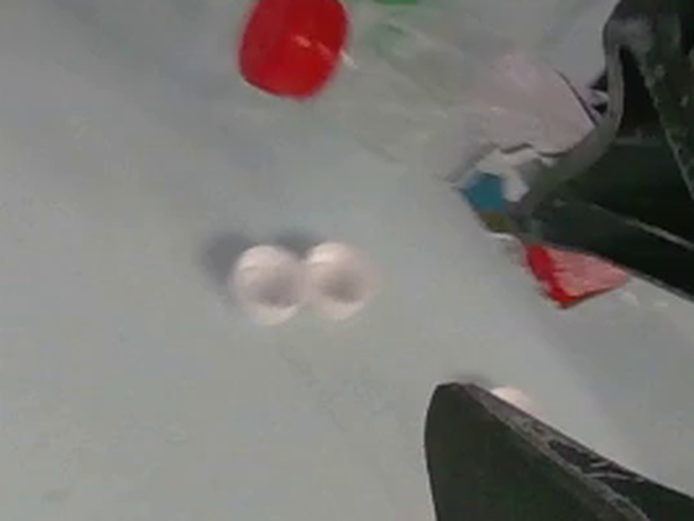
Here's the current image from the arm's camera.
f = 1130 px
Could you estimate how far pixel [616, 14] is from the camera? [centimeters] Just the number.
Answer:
27.6
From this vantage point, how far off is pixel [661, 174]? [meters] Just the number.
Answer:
0.312
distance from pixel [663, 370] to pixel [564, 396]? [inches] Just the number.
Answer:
2.4
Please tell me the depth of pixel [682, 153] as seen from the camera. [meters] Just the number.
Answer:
0.285
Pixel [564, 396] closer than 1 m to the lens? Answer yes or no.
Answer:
Yes.
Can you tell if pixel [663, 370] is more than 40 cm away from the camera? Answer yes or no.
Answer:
Yes.
